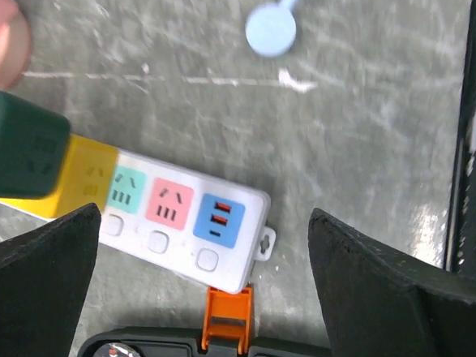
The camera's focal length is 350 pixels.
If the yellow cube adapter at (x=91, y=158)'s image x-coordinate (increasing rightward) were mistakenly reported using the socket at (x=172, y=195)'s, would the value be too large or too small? too large
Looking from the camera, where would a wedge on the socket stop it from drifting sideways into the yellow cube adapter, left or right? left
